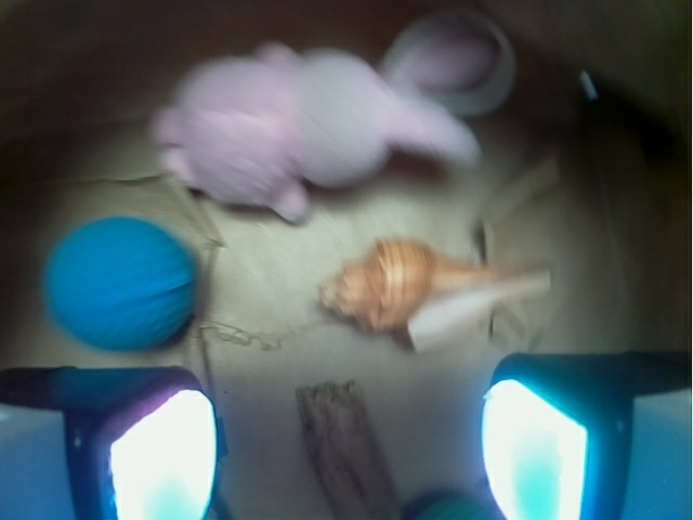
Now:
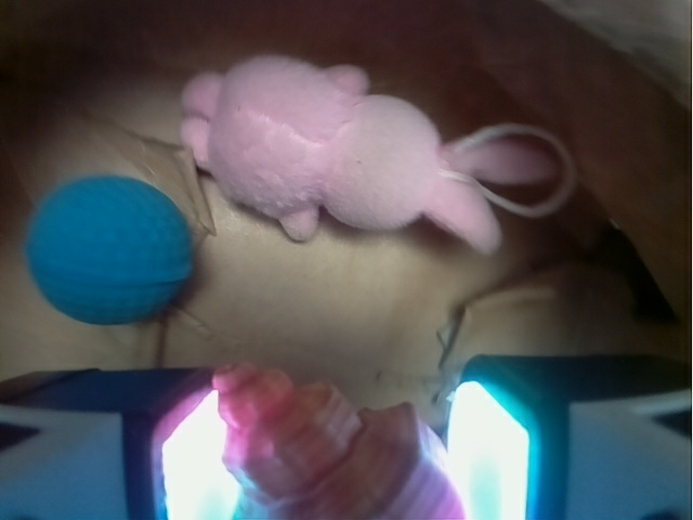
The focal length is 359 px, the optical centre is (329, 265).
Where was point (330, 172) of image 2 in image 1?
[291, 138]
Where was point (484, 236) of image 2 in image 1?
[457, 143]
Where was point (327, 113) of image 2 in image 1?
[268, 88]
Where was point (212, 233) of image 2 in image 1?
[223, 245]
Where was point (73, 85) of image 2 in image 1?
[65, 164]
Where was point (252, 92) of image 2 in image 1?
[201, 99]
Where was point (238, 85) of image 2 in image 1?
[189, 99]
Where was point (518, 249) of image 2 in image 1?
[509, 155]
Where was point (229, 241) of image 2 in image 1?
[238, 246]
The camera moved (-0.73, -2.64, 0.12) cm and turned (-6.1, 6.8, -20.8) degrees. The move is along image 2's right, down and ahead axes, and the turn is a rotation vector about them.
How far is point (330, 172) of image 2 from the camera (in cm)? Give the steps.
Match in image 1: (291, 138)
Lens distortion: small
Corrected for the turn = (291, 138) rotated by (6.1, -6.8, 20.8) degrees = (303, 78)
Parallax in y = 78 − 172 = -94 px
Pixels from centre = 78 − 265 = -187 px
Depth = (focal length × move down − pixels from centre × move ahead) / parallax = (359 × (-2.64) − (-187) × 0.12) / (-94) = (-947.76 − (-22.44)) / (-94) = -925.32 / (-94) = 9.8 cm
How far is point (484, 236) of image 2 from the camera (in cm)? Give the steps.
Match in image 1: (457, 143)
Lens distortion: small
Corrected for the turn = (457, 143) rotated by (6.1, -6.8, 20.8) degrees = (456, 152)
Parallax in y = 152 − 236 = -84 px
Pixels from centre = 152 − 265 = -113 px
Depth = (focal length × move down − pixels from centre × move ahead) / parallax = (359 × (-2.64) − (-113) × 0.12) / (-84) = (-947.76 − (-13.56)) / (-84) = -934.2 / (-84) = 11.1 cm
